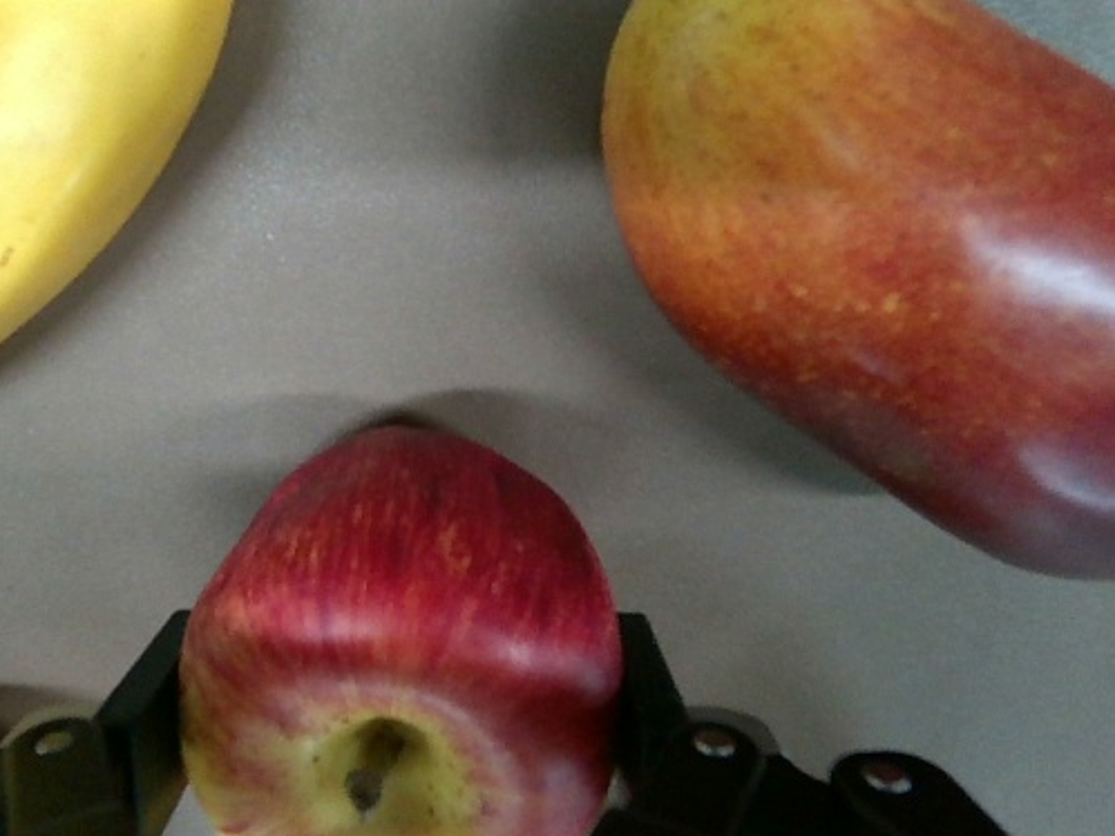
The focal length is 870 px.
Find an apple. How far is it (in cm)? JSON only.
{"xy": [398, 687], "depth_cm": 11.6}
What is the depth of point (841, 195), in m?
0.109
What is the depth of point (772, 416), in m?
0.173
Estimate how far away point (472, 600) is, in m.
0.119
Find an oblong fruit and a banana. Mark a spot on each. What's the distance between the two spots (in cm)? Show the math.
Oblong fruit: at (901, 231), depth: about 10.8 cm
Banana: at (10, 139), depth: about 12.4 cm
Difference across the image: about 12.1 cm
Depth difference = 12.4 - 10.8 = 1.6 cm
Total distance = sqrt(difference across the image^2 + depth difference^2) = sqrt(12.1^2 + 1.6^2) = 12.2 cm
